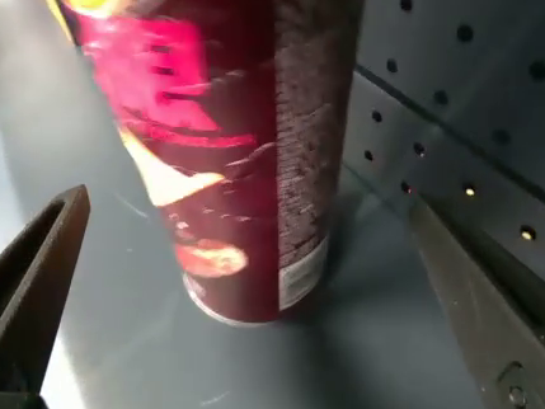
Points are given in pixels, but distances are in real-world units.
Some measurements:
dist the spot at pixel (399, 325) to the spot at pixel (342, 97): 5.1 inches
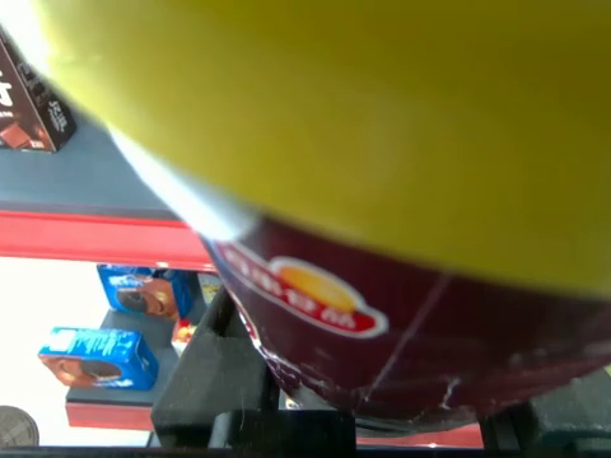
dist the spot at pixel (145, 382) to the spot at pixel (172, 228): 16.1 inches
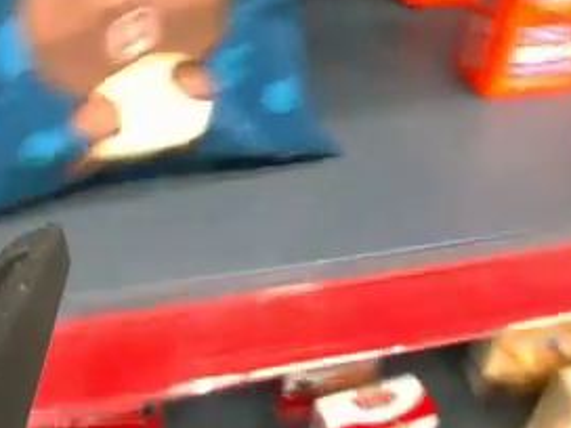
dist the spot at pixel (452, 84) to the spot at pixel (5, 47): 10.6 inches
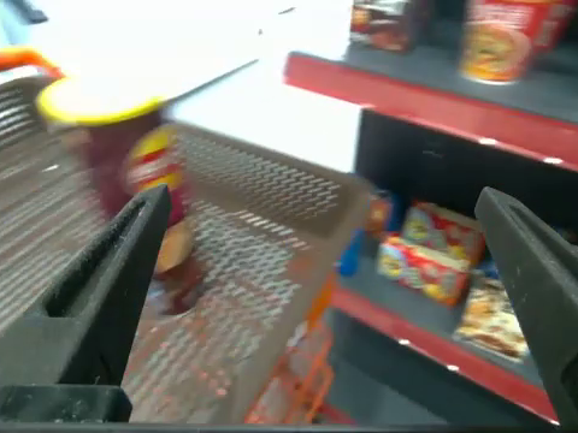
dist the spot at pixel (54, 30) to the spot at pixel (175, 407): 59.5 inches
